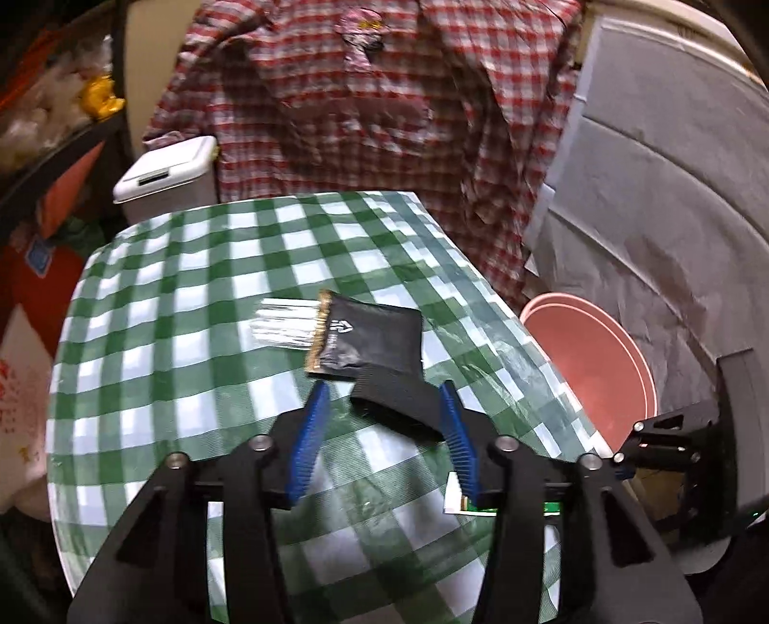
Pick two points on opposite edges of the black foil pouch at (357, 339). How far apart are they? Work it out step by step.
Physical size: about 8.2 cm
Opposite edges: (315, 331), (420, 353)
Size in the image = sqrt((420 - 315)^2 + (353 - 331)^2) = 107 px
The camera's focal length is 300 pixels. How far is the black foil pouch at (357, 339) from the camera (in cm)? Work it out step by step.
Depth = focal length * physical size / size in the image = 300 * 8.2 / 107 = 23.0 cm
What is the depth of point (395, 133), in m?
0.525
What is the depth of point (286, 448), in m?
0.077
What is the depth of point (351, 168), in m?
0.620
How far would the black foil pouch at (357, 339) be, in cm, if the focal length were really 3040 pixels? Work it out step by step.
Depth = focal length * physical size / size in the image = 3040 * 8.2 / 107 = 233.0 cm
